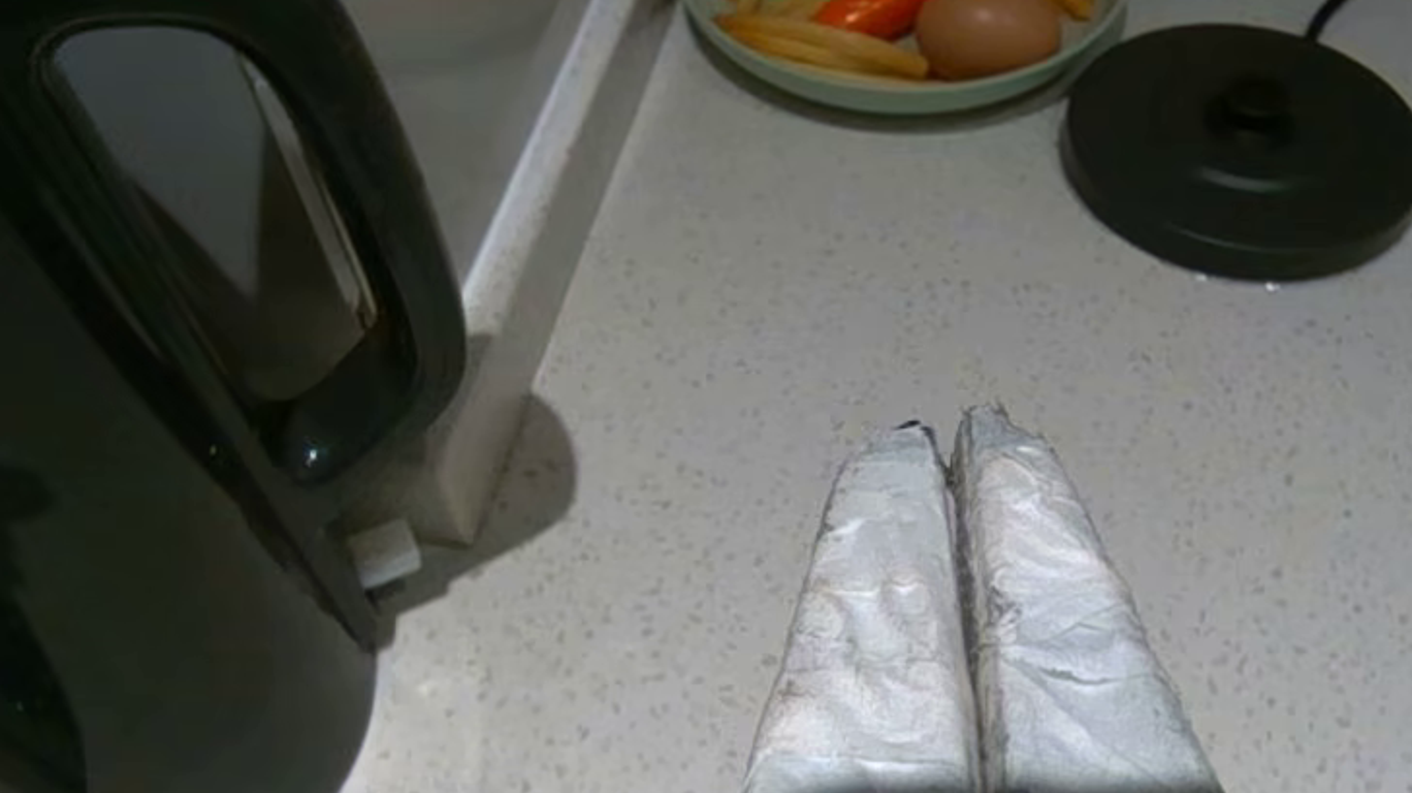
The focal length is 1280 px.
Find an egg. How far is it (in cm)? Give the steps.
Pixel: (990, 26)
Edge pixels: (918, 41), (1054, 7)
Apparent size = sqrt((1054 - 918)^2 + (41 - 7)^2) = 140 px
Actual size: about 5.6 cm
Depth = focal length * actual size / apparent size = 1280 * 5.6 / 140 = 51.2 cm
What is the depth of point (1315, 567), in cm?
40.4
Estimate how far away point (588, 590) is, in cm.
39.3
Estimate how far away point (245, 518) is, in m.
0.293
